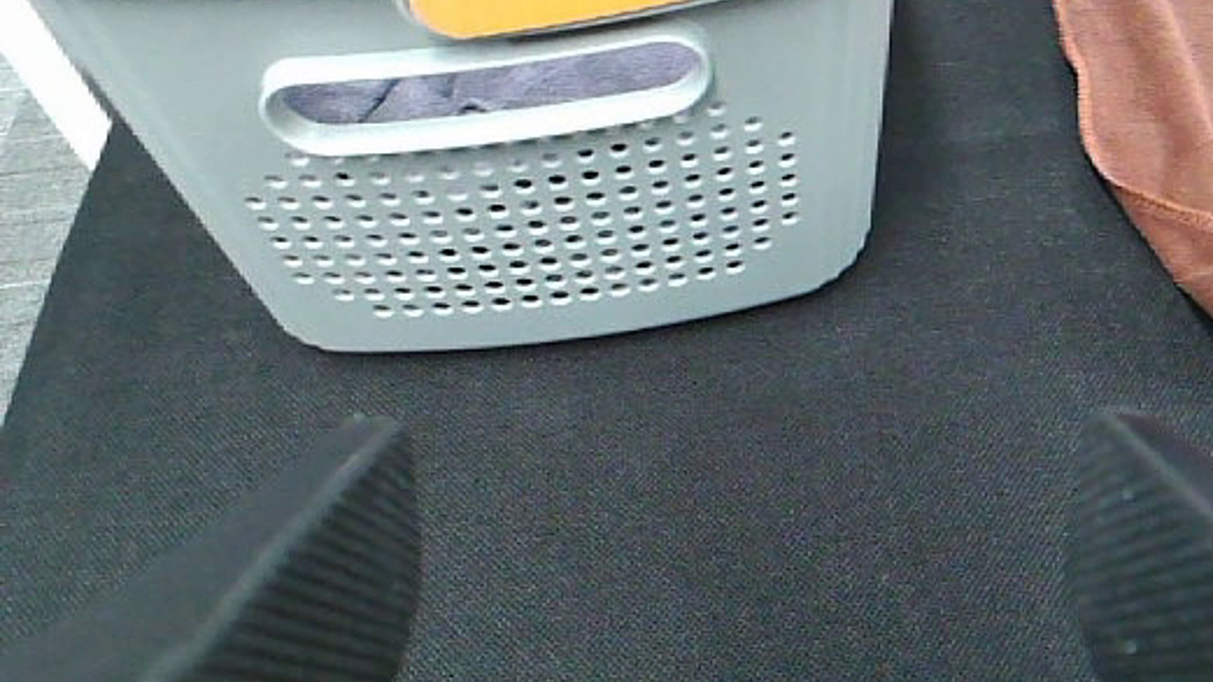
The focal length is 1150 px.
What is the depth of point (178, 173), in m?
0.35
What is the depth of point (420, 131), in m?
0.33
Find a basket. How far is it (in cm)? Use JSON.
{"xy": [701, 194], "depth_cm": 37.1}
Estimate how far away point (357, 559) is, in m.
0.10
